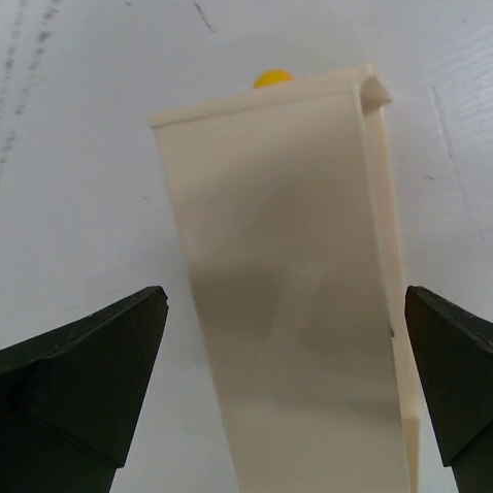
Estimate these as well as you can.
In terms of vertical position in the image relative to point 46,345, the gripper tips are further up.
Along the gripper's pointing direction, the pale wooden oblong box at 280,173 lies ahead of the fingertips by 0.018 meters.
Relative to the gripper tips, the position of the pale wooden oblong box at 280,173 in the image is higher.
